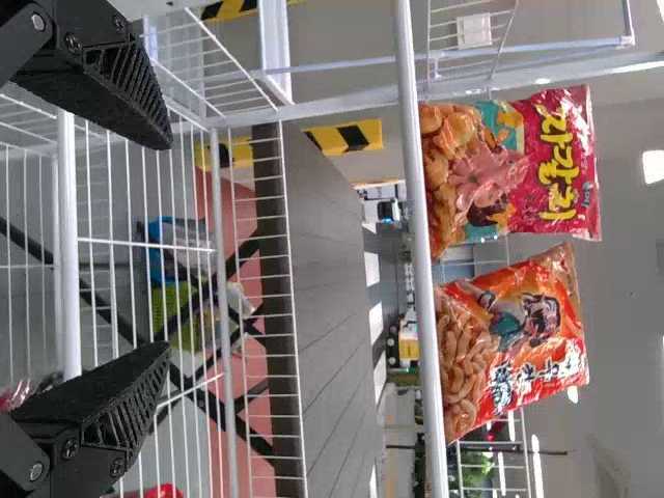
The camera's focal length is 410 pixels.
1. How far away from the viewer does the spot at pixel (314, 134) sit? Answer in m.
1.58 m
